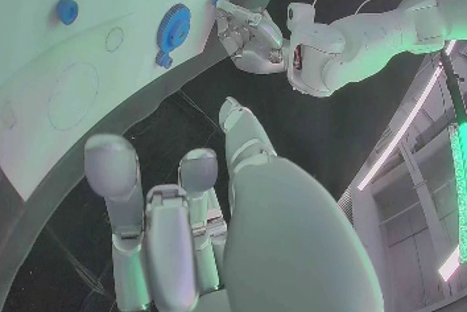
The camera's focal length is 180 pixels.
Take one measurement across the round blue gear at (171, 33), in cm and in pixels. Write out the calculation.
Physical size ≈ 5.8 cm
Endpoints: (163, 50), (185, 6)
Size in the image = √((185 − 163)² + (50 − 6)²) = 49 px
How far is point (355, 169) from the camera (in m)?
1.227
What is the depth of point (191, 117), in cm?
79.1
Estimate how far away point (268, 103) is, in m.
1.055
